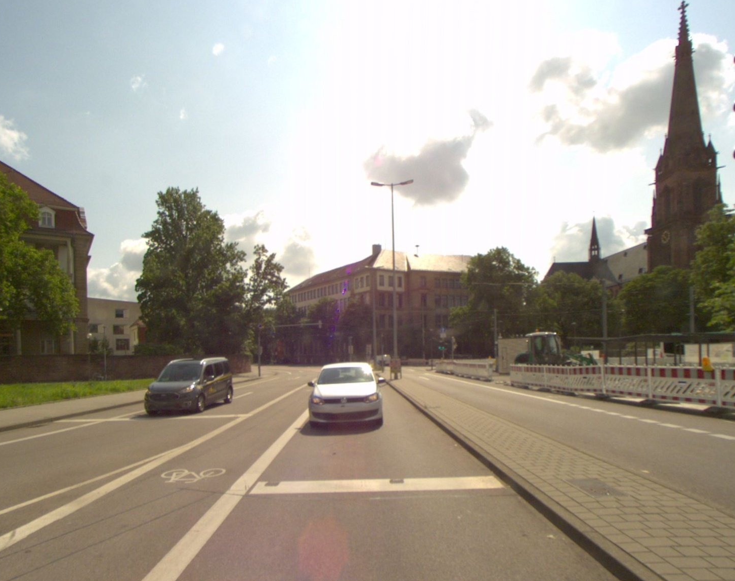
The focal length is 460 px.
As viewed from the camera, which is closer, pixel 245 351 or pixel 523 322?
pixel 245 351

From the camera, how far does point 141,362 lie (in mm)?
39355

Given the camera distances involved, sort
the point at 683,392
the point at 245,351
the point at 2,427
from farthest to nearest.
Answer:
the point at 245,351 > the point at 683,392 > the point at 2,427

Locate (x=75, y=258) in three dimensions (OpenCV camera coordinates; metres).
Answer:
(-31.39, -3.48, 47.61)

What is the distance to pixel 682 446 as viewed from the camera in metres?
8.15

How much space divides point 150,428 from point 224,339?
125 feet

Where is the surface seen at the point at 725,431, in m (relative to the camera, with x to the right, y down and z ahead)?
(7.41, 2.98, 10.01)

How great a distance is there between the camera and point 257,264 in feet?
182

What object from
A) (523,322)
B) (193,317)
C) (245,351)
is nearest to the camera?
(193,317)

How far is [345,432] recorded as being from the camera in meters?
9.95

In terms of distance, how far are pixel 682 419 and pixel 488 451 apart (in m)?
7.82

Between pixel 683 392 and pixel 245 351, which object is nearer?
pixel 683 392

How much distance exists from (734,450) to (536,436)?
295cm

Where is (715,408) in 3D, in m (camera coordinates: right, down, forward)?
(8.34, 2.91, 11.64)

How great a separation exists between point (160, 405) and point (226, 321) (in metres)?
36.7

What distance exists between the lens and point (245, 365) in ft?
180

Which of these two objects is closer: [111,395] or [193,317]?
[111,395]

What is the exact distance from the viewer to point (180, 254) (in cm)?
5326

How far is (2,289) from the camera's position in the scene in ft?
98.6

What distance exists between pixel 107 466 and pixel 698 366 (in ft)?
118

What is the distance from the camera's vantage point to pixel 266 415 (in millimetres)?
13521

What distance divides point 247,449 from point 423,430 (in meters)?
3.83

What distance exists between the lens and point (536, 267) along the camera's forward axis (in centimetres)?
8441
